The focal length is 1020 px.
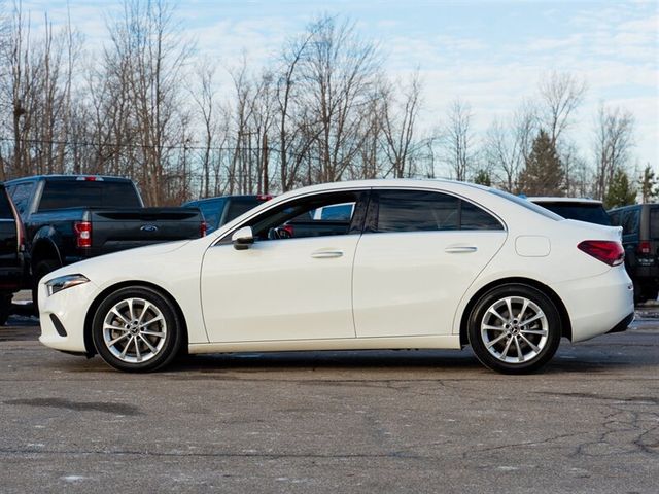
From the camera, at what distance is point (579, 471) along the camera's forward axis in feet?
16.1

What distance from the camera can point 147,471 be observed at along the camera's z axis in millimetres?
4938

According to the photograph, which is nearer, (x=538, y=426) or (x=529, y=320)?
(x=538, y=426)

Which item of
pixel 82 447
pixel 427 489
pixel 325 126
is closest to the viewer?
pixel 427 489

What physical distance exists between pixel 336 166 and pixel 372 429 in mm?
44225

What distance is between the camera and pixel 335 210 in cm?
868

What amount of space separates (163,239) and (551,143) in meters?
59.9

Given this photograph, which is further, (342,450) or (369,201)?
(369,201)

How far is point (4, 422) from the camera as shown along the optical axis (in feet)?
20.3

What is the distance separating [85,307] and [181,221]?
5.13 metres

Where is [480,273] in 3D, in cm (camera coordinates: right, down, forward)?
(116, 20, 782)

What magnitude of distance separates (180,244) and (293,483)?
3.81 metres

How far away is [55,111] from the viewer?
4497 centimetres

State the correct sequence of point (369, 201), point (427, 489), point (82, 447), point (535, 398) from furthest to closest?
point (369, 201), point (535, 398), point (82, 447), point (427, 489)

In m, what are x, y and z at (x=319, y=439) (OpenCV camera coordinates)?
(-0.05, 1.06, 5.63)

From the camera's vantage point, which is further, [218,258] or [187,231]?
[187,231]

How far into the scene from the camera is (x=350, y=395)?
7.08 meters

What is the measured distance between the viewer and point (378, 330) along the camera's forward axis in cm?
792

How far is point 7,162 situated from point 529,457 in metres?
40.7

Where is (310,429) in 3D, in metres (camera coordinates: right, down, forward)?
(-0.11, 1.06, 5.91)

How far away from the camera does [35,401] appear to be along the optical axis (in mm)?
6895

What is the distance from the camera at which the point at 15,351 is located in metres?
9.98

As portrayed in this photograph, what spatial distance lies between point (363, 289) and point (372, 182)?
919mm
